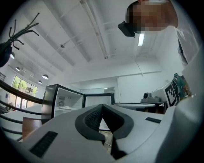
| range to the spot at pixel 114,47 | 8.7 ft |
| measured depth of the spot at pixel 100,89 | 14.8 ft |
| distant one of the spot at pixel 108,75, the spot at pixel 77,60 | the spot at pixel 77,60 |
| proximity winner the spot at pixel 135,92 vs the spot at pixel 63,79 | the spot at pixel 135,92 |
